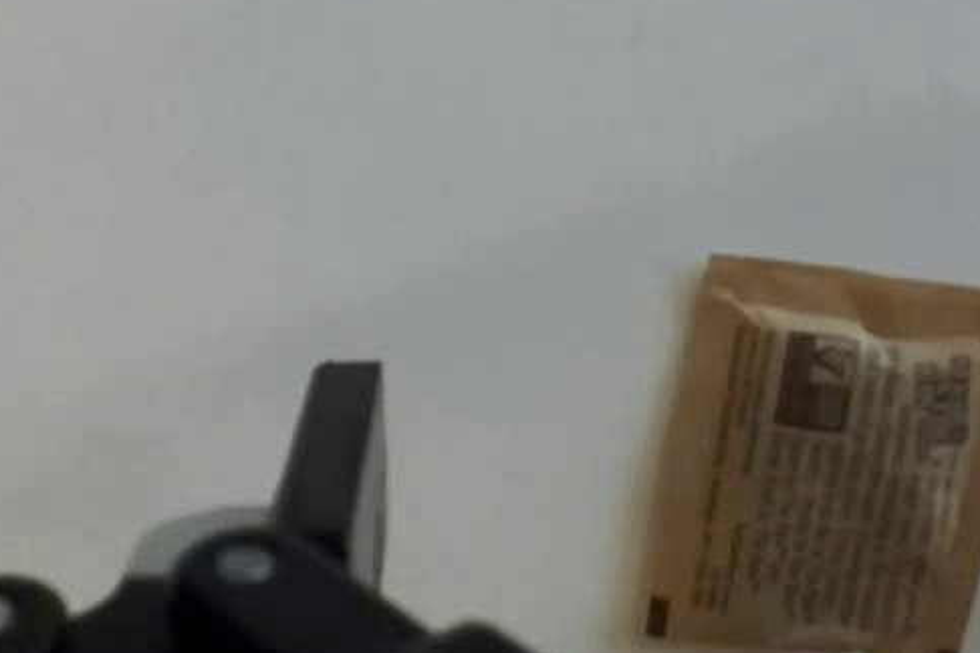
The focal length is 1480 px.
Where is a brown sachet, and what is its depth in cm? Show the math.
Location: (837, 432)
Opposite edges: (795, 648), (869, 274)
Size in pixels = √((869 - 795)² + (648 - 274)²) = 381 px
Real size ≈ 6.1 cm
Distance from the camera = focal length · real size / size in pixels = 1480 · 6.1 / 381 = 23.7 cm
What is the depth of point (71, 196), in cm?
21.8
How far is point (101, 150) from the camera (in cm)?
21.6
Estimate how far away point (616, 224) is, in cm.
22.0
